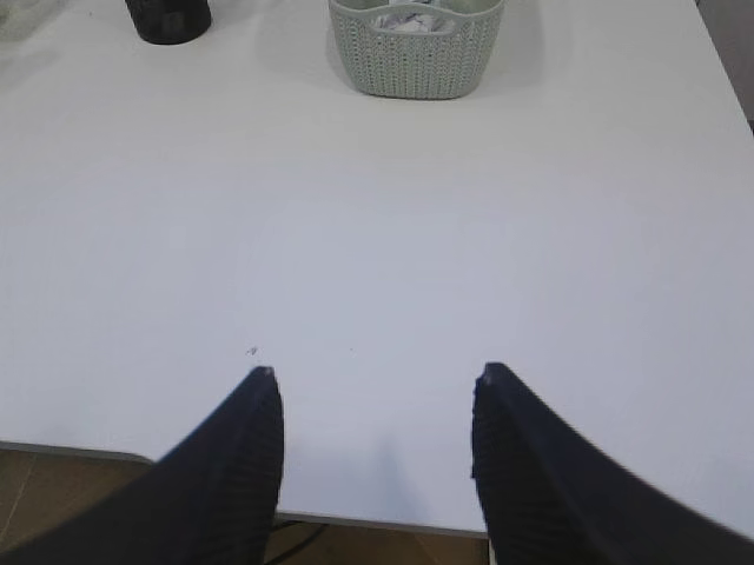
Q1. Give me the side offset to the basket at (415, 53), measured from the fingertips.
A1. 4.3 cm right.

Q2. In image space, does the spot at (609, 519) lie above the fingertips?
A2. No.

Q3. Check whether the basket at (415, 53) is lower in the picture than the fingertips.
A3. No.

